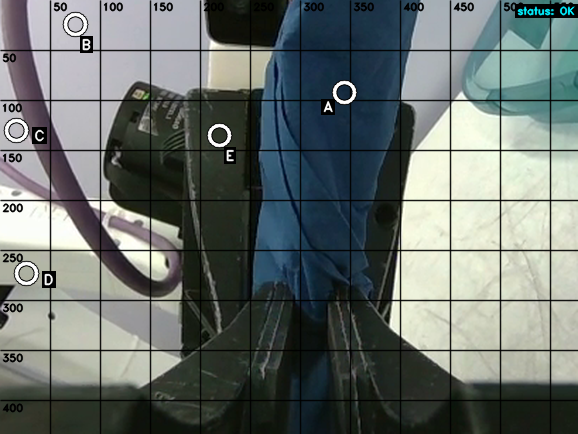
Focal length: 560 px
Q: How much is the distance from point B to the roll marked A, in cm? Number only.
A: 64.3
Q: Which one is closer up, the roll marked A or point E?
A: roll marked A
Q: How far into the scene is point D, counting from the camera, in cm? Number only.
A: 37.5
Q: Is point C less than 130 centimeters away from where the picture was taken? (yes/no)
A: Yes.
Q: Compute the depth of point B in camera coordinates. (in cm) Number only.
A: 66.8
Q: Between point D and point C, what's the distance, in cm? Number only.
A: 39.4
